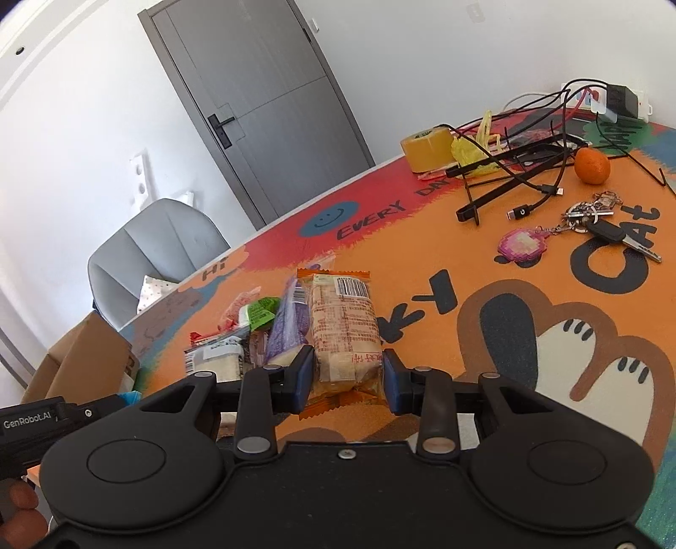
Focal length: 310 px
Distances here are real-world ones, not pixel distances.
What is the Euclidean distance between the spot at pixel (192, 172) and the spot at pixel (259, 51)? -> It's about 844 mm.
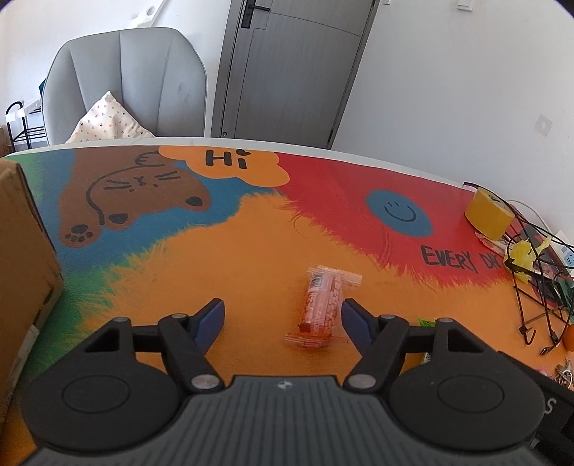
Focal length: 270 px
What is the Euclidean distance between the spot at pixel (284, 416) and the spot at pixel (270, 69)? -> It's about 1774 mm.
